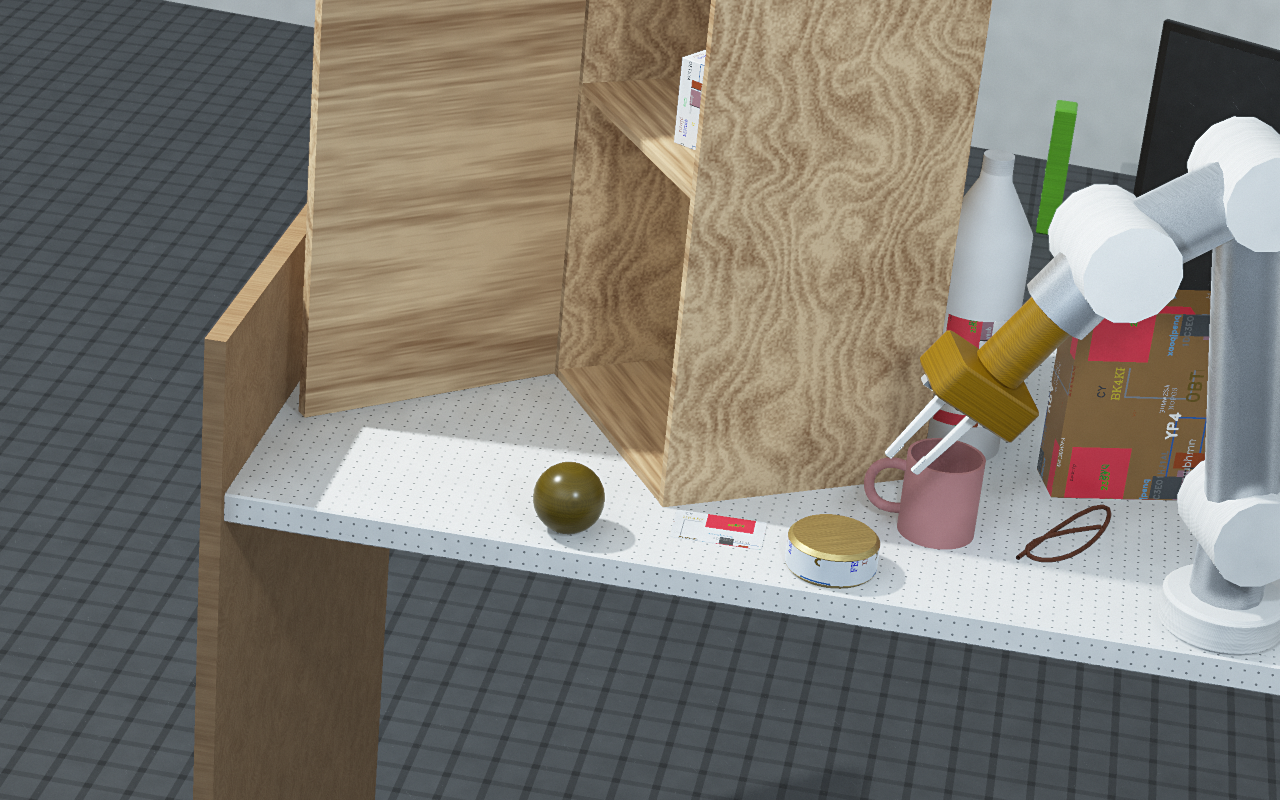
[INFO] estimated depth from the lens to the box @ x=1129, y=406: 2.80 metres
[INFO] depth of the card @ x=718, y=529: 2.72 metres
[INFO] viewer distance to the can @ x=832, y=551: 2.63 metres
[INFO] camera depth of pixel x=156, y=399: 4.93 metres
